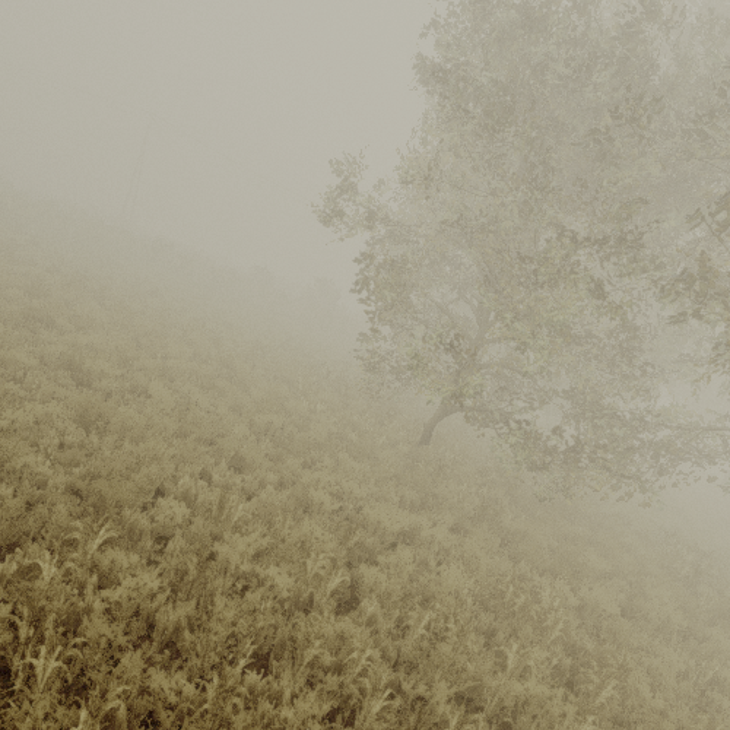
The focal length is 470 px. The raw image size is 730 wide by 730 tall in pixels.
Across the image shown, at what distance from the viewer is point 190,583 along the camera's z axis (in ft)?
15.7

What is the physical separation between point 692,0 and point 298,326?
72.5 feet

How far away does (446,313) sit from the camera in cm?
1264

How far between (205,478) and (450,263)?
34.6 ft

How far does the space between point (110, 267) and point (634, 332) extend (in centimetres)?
2166

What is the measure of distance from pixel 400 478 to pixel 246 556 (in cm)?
537

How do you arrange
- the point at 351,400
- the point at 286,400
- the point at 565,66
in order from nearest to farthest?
the point at 565,66, the point at 286,400, the point at 351,400

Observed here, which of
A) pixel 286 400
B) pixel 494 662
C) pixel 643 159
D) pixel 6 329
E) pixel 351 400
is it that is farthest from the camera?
pixel 351 400

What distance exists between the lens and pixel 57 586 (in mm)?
4219

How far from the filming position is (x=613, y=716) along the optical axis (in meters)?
5.47

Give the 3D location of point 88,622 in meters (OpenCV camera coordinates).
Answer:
(-2.34, 2.18, 3.99)

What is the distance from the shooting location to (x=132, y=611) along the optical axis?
456 cm

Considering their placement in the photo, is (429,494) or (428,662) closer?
(428,662)

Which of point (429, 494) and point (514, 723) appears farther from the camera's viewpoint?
point (429, 494)

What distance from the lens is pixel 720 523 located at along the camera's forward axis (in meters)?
18.0

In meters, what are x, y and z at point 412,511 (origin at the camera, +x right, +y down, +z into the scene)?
(0.93, 2.87, 9.10)

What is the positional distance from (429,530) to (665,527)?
36.7 ft

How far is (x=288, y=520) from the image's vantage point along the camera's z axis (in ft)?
20.7

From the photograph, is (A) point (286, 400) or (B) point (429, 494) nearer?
(B) point (429, 494)

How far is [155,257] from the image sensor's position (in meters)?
30.1

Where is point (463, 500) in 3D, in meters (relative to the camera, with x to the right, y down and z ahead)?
(2.02, 2.76, 9.51)

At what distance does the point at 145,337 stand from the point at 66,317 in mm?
2013
